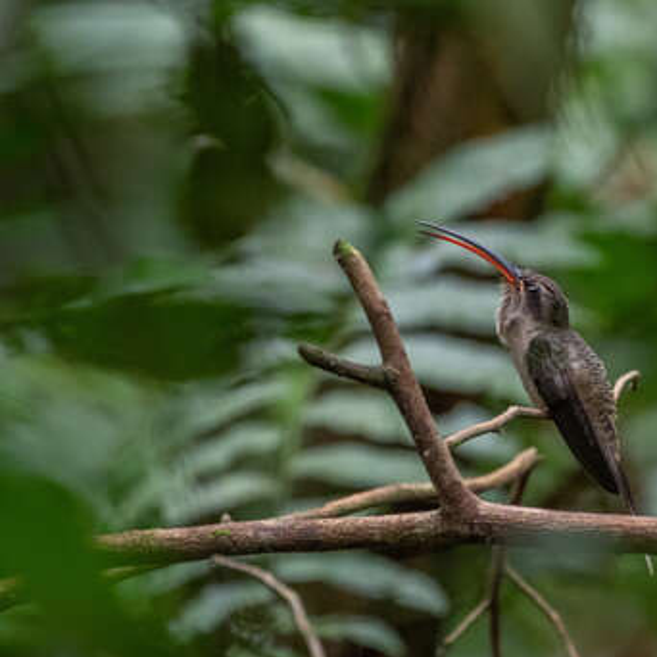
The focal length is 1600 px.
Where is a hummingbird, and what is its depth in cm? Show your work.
Position in the image: (558, 367)
Endpoints: (438, 225), (650, 571)
Size in pixels = sqrt((650 - 438)^2 + (571 - 225)^2) = 406 px
Real size: about 15.7 cm
Depth = focal length * real size / size in pixels = 1600 * 15.7 / 406 = 61.9 cm
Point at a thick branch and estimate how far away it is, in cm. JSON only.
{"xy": [508, 531], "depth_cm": 47.1}
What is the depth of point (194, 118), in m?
0.319
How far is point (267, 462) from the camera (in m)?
0.759
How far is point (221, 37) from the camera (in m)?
0.323
